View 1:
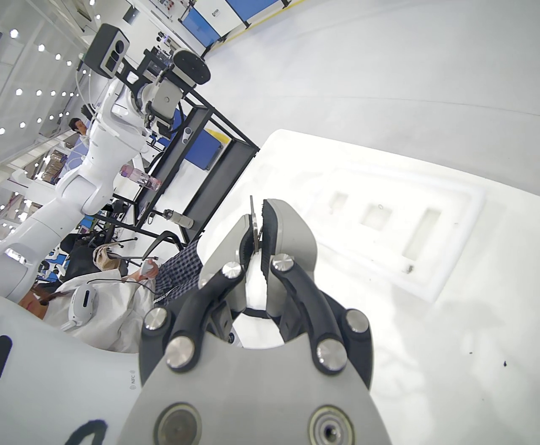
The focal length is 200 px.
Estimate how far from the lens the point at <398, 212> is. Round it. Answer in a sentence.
From the lens, the point at <398, 212> is about 15 inches away.
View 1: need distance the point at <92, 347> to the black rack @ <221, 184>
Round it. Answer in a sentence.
In the real scene, the point at <92, 347> and the black rack @ <221, 184> are separated by 42 inches, point to point.
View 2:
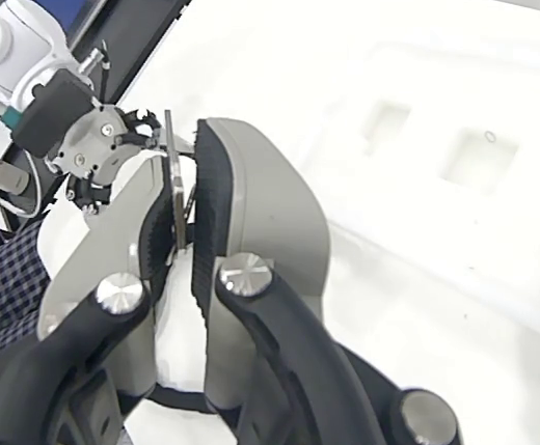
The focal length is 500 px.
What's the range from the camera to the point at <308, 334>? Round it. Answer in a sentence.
The depth of the point at <308, 334> is 3 inches.
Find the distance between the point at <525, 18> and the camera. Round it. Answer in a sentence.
As far as I can tell, the point at <525, 18> is 18 inches from the camera.
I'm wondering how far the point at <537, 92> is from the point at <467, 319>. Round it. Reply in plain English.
Straight-line distance, the point at <467, 319> to the point at <537, 92>: 8 inches.
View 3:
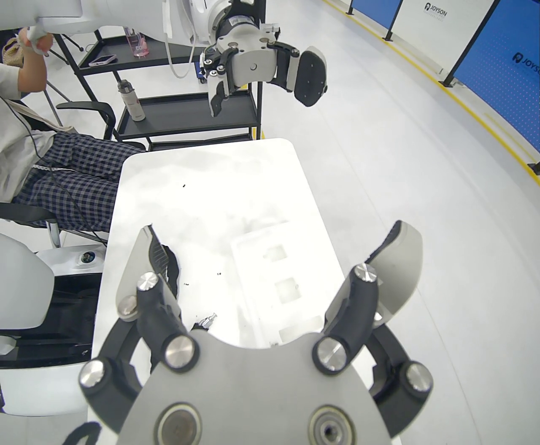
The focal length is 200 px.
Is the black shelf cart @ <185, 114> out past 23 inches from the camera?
Yes
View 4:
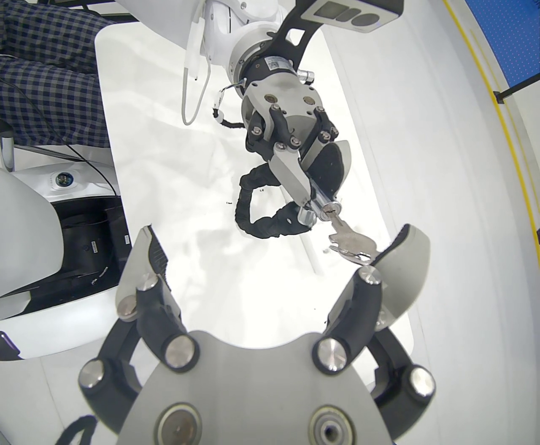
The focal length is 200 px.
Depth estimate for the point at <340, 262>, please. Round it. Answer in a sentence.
Seen from the camera, the point at <340, 262> lies at a depth of 19 inches.
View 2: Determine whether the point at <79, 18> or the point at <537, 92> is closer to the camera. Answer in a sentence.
Of the two, the point at <79, 18> and the point at <537, 92>, the one nearest the camera is the point at <537, 92>.
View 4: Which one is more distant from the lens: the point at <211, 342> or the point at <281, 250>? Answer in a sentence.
From the camera's viewpoint, the farther of the point at <211, 342> and the point at <281, 250> is the point at <281, 250>.
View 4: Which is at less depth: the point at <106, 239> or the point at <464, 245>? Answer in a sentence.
The nearer to the camera, of the point at <106, 239> and the point at <464, 245>, is the point at <106, 239>.
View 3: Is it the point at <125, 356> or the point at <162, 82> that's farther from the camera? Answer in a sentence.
Between the point at <125, 356> and the point at <162, 82>, the more distant from the lens is the point at <162, 82>.
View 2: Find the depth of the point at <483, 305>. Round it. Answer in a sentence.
The point at <483, 305> appears at a camera distance of 17 inches.
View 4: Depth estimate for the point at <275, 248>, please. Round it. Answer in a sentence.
Along the camera's viewing axis, the point at <275, 248> is 18 inches out.
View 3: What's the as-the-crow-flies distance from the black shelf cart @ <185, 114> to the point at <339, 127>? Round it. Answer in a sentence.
A straight line from the black shelf cart @ <185, 114> to the point at <339, 127> would be 50 inches long.
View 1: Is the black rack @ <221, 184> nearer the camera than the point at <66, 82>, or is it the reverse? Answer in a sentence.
Of the black rack @ <221, 184> and the point at <66, 82>, nearest the camera position is the black rack @ <221, 184>.
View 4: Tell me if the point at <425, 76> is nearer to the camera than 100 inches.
Yes
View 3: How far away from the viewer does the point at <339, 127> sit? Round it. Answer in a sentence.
The picture puts the point at <339, 127> at a depth of 68 inches.
